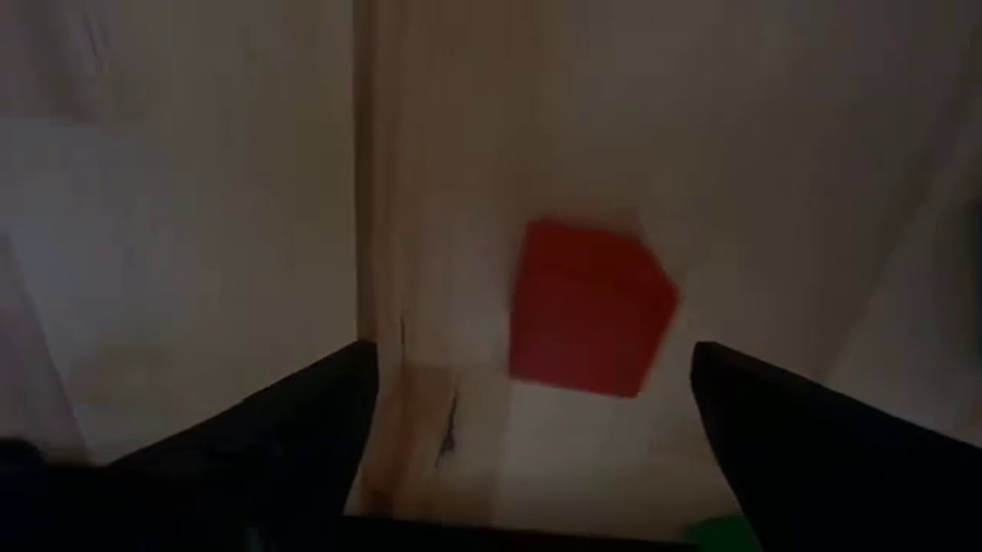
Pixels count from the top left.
Prompt: I need the offset from my fingertips to the red cube along my own left/right, up/down and forward/back axes. Report lengths in cm. Digits only. Positive means right and down and forward.
Response: 1.1, -1.2, 0.6

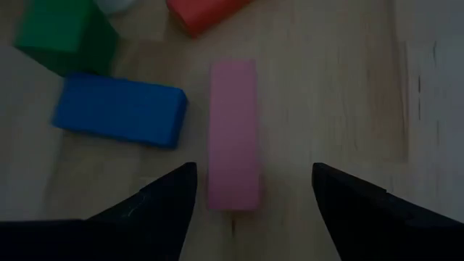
Prompt: I need the offset from my fingertips to the blue block along my own left/right, up/down and forward/back axes. Report lengths in cm. Digits only. Use signs: + is right and down and forward.
Response: -6.6, -2.6, 1.5

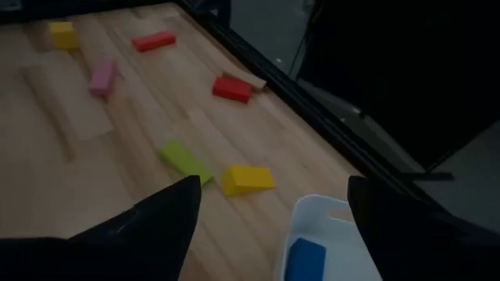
Prompt: I need the offset from my fingertips to the white tray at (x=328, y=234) along my own left/right, up/down and forward/back axes. Report lengths in cm. Digits only. Positive means right and down and forward.
Response: 7.5, 14.1, 13.3

